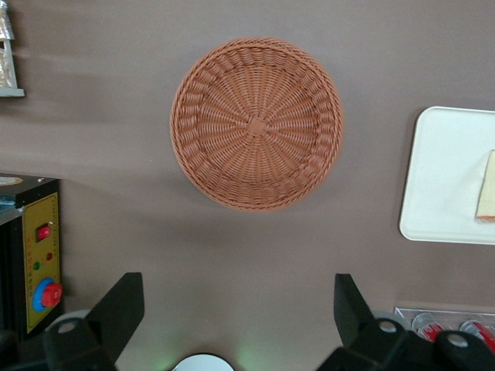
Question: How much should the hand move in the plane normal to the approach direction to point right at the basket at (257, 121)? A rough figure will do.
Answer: left 1 mm, then up 75 mm

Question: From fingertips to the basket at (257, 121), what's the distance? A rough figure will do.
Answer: 450 mm

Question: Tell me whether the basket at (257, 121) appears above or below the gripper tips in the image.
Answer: above

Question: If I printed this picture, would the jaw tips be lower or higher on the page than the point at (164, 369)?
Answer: higher

